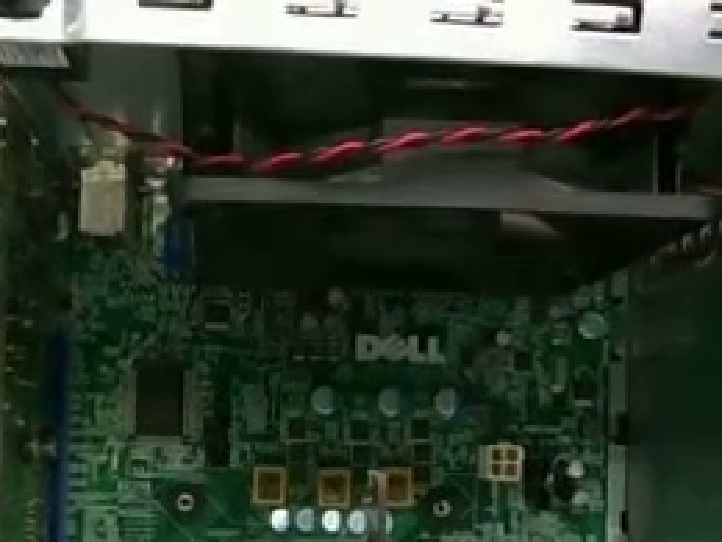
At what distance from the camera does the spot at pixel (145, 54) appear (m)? 0.17 meters
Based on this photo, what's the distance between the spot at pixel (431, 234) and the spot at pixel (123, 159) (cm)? 11 centimeters
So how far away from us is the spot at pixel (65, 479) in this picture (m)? 0.31 meters
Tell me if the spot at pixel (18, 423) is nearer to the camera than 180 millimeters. no
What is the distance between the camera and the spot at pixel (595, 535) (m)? 0.32 meters
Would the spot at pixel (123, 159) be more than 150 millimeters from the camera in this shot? yes
